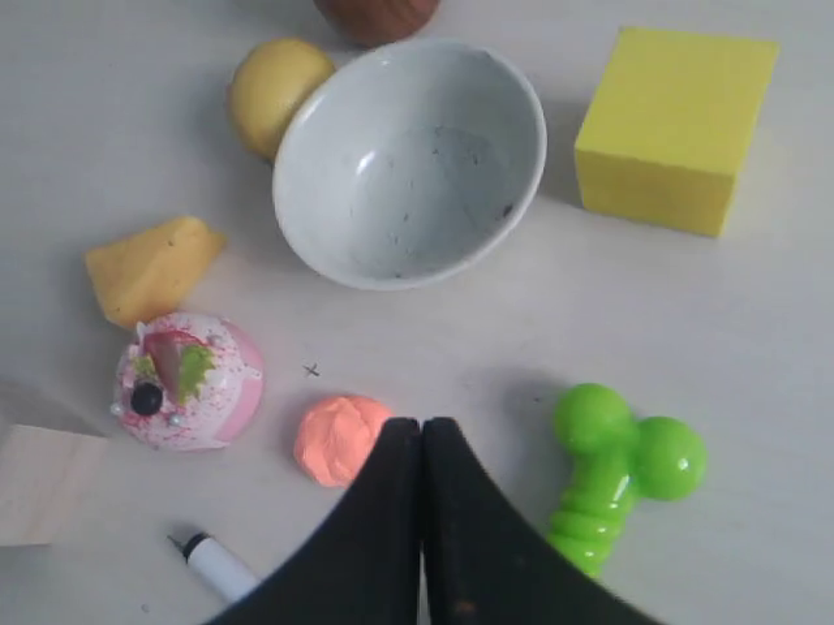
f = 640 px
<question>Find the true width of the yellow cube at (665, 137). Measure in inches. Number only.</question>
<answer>2.4</answer>
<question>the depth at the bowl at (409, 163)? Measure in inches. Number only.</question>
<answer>13.1</answer>
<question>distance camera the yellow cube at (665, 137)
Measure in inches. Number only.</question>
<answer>9.9</answer>
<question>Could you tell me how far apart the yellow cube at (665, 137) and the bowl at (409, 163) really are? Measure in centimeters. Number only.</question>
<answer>13.0</answer>
